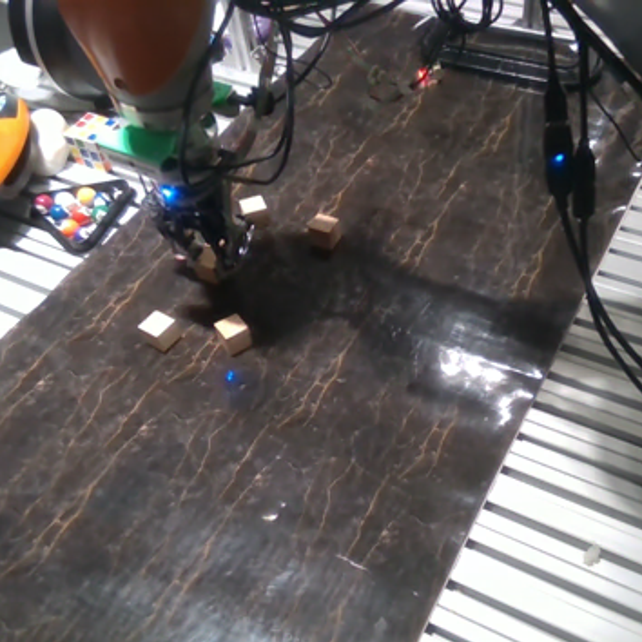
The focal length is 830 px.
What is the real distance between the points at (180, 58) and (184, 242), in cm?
29.3
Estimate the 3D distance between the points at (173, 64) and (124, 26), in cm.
6.1
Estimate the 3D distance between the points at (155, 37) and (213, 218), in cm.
25.8
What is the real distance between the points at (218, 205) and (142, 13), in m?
0.272
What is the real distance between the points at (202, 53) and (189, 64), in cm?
2.0
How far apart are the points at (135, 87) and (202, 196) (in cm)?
16.5
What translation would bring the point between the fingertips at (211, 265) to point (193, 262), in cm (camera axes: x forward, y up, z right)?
-0.5, 0.4, -2.1
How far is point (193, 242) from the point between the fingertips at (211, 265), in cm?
3.9
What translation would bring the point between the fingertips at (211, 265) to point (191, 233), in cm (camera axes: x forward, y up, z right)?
-2.7, 3.8, -1.8
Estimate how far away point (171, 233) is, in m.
1.015
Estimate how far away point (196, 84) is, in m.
0.806
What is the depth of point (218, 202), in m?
0.943
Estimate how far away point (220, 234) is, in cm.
99.1
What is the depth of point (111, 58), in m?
0.746
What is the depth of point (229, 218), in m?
0.956
